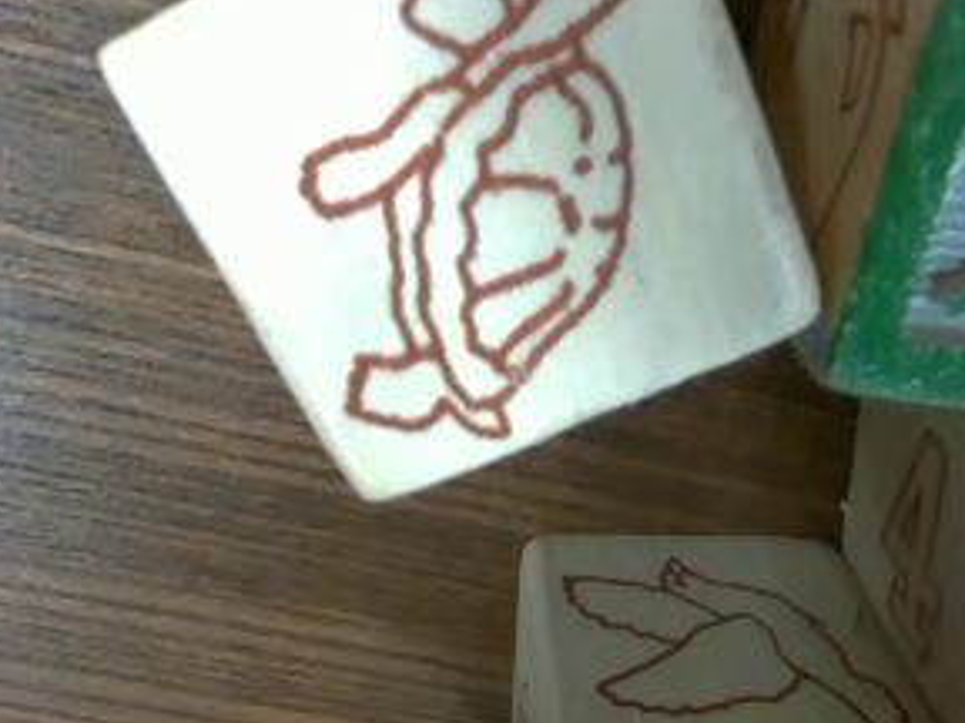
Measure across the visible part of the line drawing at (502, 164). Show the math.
Physical size ≈ 1.7 cm
Edge pixels: (311, 151), (632, 174)
Apparent size = √((632 - 311)² + (174 - 151)²) = 322 px
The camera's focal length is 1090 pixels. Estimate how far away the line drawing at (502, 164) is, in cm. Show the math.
Depth = focal length · physical size / apparent size = 1090 · 1.7 / 322 = 5.8 cm
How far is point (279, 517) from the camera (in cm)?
10.3
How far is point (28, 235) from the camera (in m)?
0.09
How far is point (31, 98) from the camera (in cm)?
8.5
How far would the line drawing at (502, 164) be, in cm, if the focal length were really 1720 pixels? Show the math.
Depth = focal length · physical size / apparent size = 1720 · 1.7 / 322 = 9.1 cm
